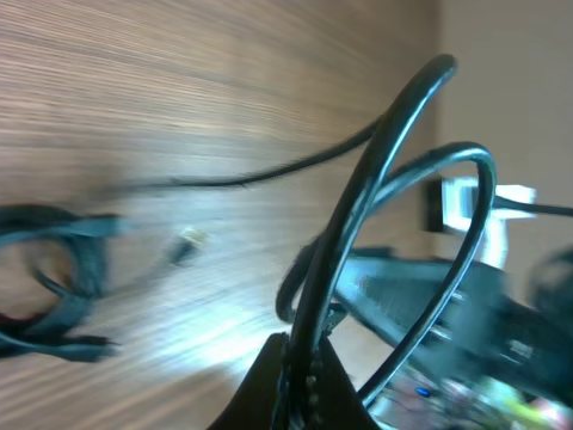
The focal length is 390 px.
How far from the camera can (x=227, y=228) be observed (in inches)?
15.59

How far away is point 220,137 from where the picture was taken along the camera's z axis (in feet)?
1.248

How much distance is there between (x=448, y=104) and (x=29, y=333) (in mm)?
805

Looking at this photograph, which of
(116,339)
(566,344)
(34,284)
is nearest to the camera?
(566,344)

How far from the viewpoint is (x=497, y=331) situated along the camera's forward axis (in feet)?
0.771

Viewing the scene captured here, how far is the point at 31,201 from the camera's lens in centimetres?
26.4

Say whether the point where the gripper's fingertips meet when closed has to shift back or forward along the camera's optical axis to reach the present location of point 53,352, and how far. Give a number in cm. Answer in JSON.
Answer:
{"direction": "forward", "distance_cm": 16.4}

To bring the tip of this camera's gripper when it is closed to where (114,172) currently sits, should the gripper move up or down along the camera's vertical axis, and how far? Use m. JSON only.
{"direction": "up", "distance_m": 0.067}

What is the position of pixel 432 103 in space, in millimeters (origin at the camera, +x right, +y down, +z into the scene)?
(298, -228, 777)

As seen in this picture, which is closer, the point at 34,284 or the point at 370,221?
the point at 34,284

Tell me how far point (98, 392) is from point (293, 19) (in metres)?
0.420

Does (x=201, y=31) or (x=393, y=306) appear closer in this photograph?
(x=393, y=306)

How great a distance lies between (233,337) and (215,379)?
0.044 meters

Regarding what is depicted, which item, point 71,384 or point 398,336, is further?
point 71,384

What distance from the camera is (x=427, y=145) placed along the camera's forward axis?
0.774 meters

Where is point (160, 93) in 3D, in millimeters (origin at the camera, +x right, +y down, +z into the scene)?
(-106, -102, 329)

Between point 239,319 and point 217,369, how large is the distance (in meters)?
0.054

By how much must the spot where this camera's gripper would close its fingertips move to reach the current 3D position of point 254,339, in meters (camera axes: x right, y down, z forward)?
(-0.038, 0.107, 0.344)

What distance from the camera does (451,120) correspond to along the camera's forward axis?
0.799 m

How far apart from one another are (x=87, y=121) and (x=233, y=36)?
0.560ft

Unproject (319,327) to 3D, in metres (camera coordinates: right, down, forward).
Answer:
(0.007, 0.024, 0.081)

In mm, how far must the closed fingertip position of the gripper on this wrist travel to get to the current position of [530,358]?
211

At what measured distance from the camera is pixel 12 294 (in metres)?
0.260

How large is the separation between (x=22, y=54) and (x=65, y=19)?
0.039m

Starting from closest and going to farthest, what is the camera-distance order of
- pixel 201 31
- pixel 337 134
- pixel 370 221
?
pixel 201 31 < pixel 337 134 < pixel 370 221

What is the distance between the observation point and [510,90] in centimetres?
72.3

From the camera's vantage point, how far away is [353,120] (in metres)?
0.558
